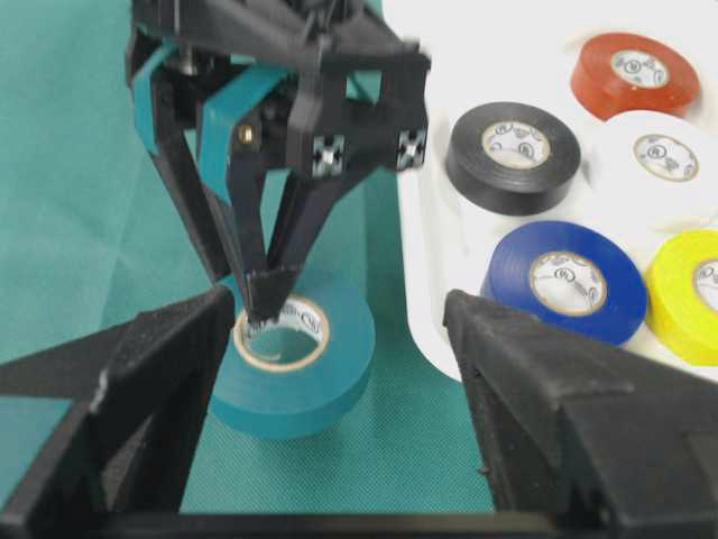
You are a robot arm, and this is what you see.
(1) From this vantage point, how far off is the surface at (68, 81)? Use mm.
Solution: 429 mm
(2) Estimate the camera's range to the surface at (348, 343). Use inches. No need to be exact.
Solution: 10 in
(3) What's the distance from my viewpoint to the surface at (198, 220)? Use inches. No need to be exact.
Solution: 10 in
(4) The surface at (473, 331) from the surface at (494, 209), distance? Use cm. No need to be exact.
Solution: 26 cm
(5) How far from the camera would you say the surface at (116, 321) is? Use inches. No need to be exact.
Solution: 13 in
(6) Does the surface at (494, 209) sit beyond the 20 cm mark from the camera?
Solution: yes
